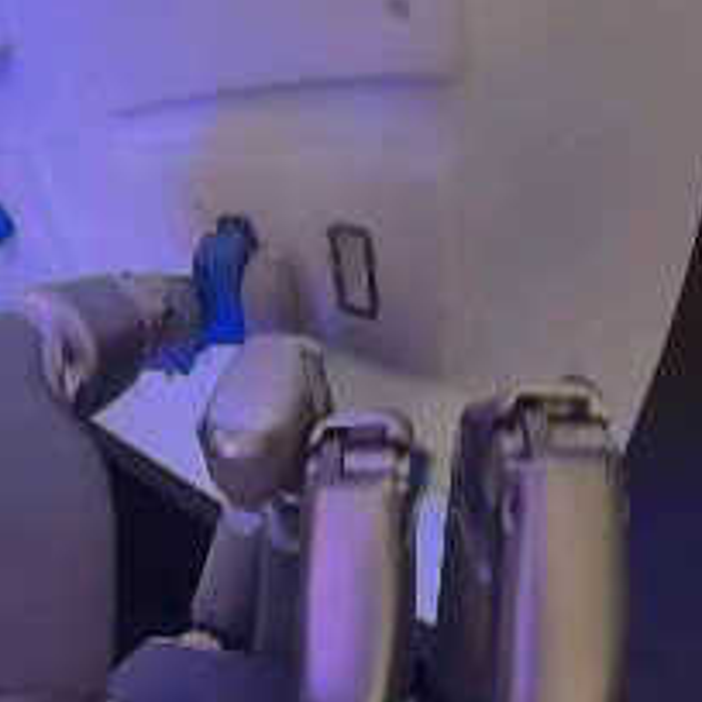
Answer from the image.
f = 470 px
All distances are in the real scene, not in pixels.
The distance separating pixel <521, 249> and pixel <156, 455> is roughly 11.5 in.
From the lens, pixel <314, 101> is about 4.1 in away.
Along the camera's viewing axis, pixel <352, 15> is 3.4 in out.
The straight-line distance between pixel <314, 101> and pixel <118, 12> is 2.2 in.
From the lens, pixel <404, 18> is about 3.3 in away.
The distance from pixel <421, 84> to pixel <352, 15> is 0.7 in.
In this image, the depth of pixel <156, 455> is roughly 12.7 in.
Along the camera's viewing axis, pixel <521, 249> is 4.2 in out.
